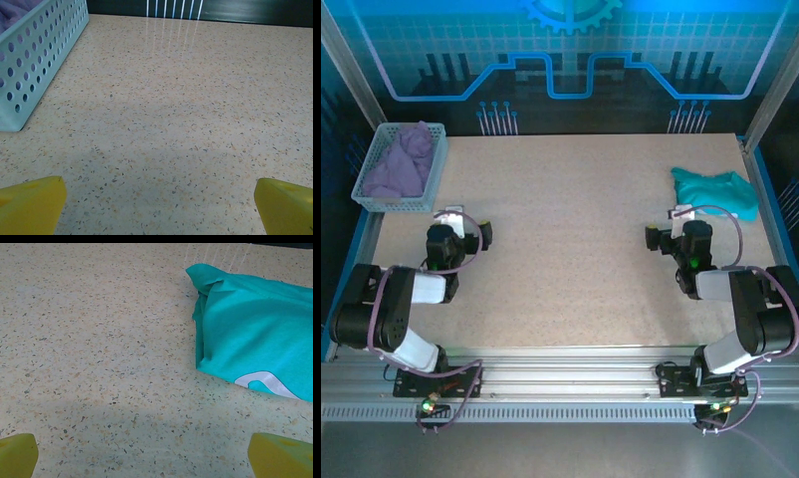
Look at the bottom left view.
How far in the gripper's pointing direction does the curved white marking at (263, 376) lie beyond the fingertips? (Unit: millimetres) 81 millimetres
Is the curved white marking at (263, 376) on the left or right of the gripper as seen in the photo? Right
